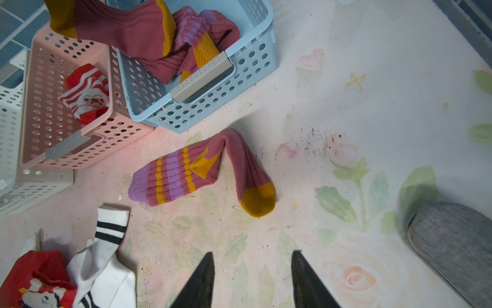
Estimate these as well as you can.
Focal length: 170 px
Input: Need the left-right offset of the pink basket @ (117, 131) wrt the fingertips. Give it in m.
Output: Maybe 0.22 meters to the left.
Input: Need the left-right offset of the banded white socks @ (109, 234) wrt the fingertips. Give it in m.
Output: Maybe 0.25 meters to the left.
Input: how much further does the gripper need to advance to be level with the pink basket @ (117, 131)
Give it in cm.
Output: 21 centimeters forward.
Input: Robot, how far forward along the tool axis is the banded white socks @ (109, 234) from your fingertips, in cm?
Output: Around 15 centimeters forward.
